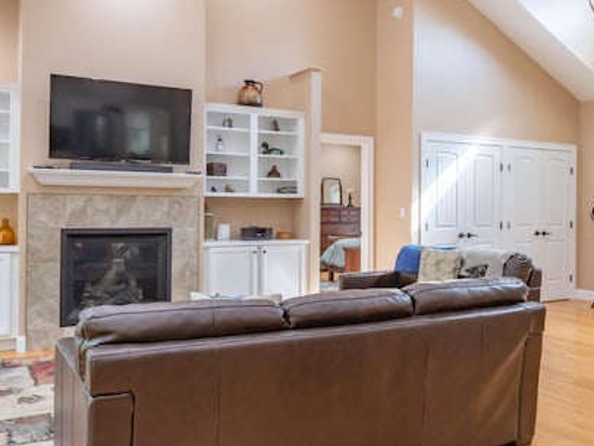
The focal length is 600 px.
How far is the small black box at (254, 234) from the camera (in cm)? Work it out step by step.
Edge pixels: (240, 233), (273, 233)
Real size ≈ 35.7 cm
Size in pixels = 273 - 240 = 33 px
Distance from the camera = focal length · real size / size in pixels = 600 · 35.7 / 33 = 649.1 cm
